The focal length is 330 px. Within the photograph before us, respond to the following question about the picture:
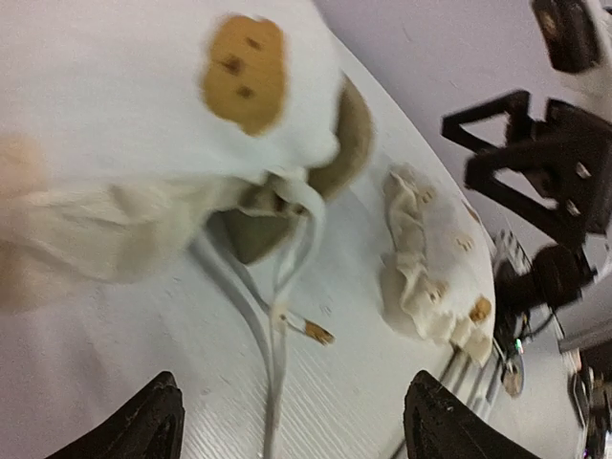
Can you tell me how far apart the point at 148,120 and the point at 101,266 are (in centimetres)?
5.1

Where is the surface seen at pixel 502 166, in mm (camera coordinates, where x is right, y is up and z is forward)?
(101, 29, 139)

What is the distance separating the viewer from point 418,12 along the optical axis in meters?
0.54

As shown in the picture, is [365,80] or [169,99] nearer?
[169,99]

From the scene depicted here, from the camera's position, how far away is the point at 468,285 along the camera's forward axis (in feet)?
1.01

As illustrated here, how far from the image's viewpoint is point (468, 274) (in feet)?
1.02

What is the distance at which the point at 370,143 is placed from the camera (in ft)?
0.49

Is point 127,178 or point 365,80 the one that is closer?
point 127,178

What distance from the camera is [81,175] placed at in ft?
0.22

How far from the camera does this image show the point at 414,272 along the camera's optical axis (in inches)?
12.18

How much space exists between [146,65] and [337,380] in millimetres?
246

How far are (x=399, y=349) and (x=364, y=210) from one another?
156mm

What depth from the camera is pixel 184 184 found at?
93 mm

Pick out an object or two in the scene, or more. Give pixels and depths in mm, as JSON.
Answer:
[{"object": "small cream bear-print pillow", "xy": [435, 258], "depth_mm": 322}, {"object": "cream bear-print cushion", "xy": [143, 124], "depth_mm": 73}]

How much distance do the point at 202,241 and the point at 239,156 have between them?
0.488 feet

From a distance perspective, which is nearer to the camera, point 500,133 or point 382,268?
point 382,268

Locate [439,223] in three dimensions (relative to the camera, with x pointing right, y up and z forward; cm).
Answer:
(16.3, 0.2, 35.4)

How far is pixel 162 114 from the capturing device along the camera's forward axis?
2.98 inches
